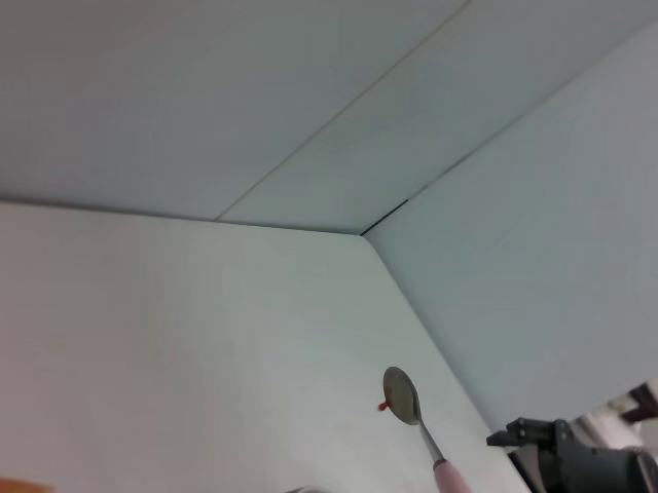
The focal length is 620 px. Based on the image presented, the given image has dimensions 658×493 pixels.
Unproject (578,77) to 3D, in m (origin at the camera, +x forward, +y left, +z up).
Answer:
(0.858, -0.347, 0.233)

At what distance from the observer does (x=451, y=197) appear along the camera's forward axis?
934 mm

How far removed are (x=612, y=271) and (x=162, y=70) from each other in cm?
65.5

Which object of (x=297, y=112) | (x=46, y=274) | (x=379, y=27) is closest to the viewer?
(x=46, y=274)

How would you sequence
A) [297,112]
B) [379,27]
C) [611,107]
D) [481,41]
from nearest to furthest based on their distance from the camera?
[379,27] → [297,112] → [481,41] → [611,107]

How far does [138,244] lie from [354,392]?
0.28 m

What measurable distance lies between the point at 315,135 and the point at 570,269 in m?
0.45

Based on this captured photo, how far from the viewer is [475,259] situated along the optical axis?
0.92 metres

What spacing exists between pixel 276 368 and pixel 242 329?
4.9 centimetres

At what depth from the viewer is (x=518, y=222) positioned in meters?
0.89

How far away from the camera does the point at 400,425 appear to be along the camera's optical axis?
0.70m

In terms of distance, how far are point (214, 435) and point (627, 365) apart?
59.3 cm

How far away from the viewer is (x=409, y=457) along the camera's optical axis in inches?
26.57

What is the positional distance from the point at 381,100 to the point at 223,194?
0.18 m

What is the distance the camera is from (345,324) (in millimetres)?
749

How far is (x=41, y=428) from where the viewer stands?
0.36 m

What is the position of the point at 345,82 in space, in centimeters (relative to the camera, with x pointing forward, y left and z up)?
(55.0, -2.1, 14.6)

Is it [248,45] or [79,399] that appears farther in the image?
[248,45]

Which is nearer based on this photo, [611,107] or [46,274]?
[46,274]

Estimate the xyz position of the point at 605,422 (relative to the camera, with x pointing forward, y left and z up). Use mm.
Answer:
(1617, -723, -444)

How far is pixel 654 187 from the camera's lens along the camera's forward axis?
32.00 inches

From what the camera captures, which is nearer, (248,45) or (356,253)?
(248,45)

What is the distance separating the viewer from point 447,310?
932mm
